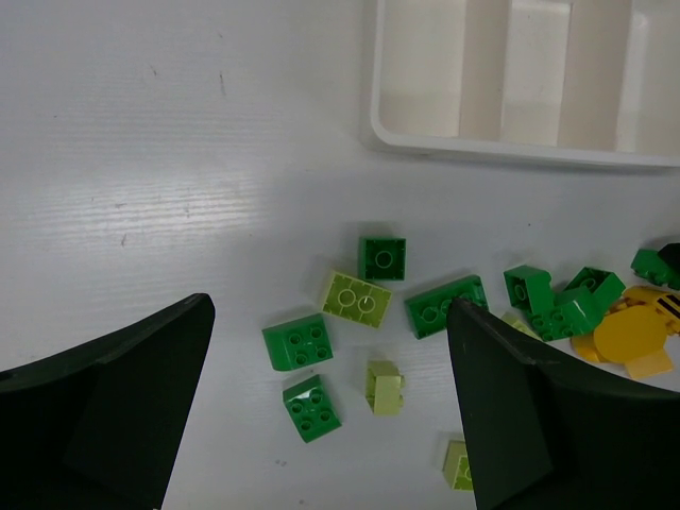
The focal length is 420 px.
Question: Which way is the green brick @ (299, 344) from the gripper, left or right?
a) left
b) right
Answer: a) left

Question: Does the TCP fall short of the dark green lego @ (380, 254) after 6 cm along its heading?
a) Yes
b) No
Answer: a) Yes

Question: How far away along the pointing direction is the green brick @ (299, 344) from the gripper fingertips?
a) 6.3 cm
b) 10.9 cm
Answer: a) 6.3 cm

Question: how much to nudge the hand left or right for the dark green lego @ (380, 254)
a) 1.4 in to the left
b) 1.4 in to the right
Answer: b) 1.4 in to the right

